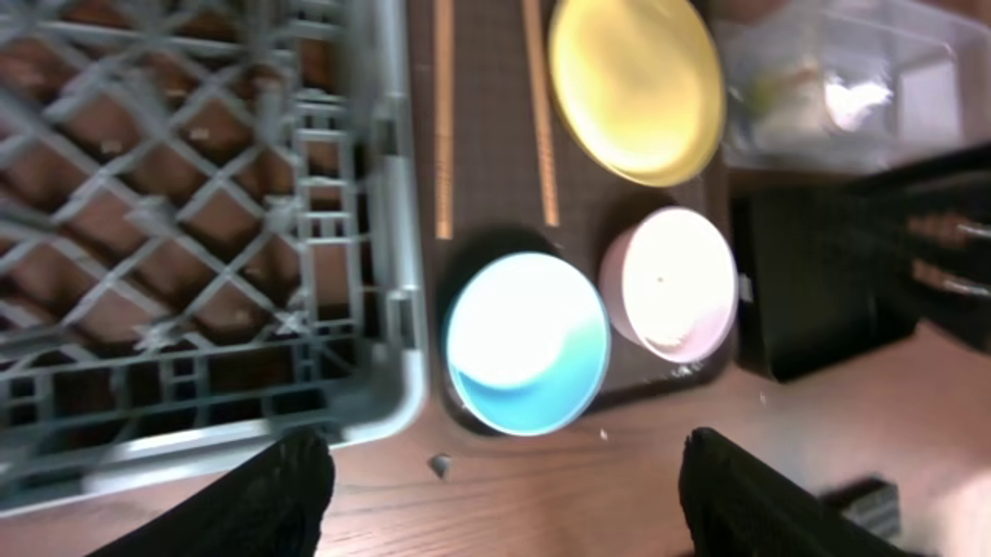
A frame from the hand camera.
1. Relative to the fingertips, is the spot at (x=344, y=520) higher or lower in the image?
lower
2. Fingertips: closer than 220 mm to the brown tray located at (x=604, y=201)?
no
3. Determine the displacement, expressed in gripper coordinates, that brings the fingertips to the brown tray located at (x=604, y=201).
right: 88 mm, down: 55 mm, forward: 336 mm
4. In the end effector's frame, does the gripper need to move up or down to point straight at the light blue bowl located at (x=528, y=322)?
down
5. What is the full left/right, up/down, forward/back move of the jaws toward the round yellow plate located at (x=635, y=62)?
right: 119 mm, up: 50 mm, forward: 406 mm
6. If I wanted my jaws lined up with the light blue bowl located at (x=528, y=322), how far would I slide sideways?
right: 22 mm
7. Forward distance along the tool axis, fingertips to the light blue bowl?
251 mm
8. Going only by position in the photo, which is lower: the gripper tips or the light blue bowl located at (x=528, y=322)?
the gripper tips
